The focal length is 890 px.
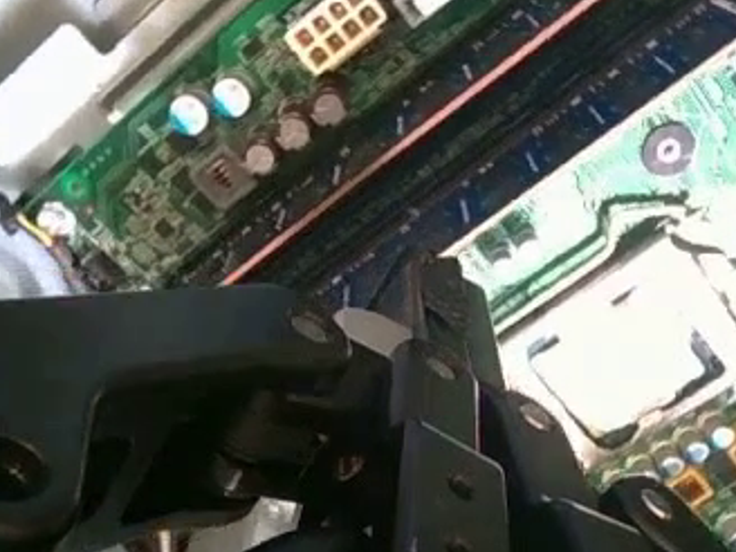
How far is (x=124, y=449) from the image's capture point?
0.093 m

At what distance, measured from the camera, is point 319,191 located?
0.177 meters

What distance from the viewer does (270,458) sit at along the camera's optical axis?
4.25 inches

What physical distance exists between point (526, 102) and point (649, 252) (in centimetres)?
4.7

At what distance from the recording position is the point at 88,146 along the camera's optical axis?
0.664 ft

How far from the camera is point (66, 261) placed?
0.207 meters

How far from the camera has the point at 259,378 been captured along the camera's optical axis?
0.101 meters

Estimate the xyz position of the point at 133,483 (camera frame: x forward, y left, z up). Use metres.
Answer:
(0.097, 0.026, -0.023)

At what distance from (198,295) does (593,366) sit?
0.135m

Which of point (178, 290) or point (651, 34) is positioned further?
point (651, 34)

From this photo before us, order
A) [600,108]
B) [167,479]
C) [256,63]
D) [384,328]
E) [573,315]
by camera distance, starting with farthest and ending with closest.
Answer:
[573,315]
[256,63]
[600,108]
[384,328]
[167,479]

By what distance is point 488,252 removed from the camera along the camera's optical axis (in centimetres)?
20.8

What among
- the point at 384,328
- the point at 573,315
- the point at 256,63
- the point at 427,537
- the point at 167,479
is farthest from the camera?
the point at 573,315

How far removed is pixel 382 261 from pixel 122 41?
0.075 m

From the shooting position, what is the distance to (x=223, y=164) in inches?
7.60

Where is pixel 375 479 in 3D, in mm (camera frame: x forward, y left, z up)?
(93, -1, -22)

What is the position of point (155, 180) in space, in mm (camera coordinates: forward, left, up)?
(202, 47, 21)

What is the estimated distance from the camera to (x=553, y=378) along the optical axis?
0.714 feet

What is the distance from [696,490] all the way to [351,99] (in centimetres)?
13.7

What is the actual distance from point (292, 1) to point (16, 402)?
12.9 cm

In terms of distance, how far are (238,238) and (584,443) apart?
103 millimetres

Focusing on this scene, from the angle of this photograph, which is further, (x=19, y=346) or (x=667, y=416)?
(x=667, y=416)

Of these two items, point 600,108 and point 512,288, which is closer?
point 600,108
